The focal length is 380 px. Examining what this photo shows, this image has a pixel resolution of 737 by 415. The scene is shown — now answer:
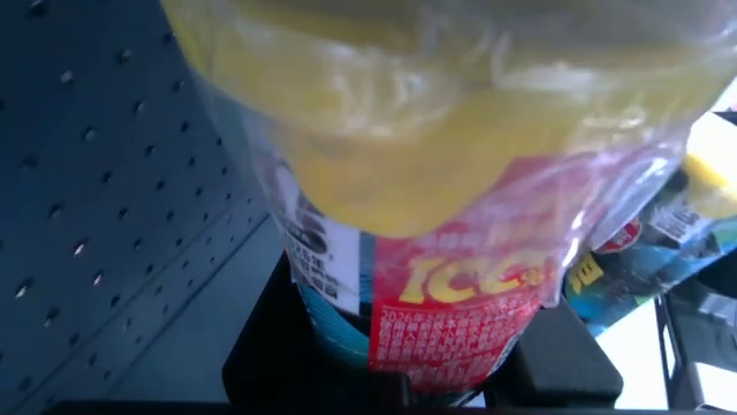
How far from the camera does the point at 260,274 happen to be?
314 mm
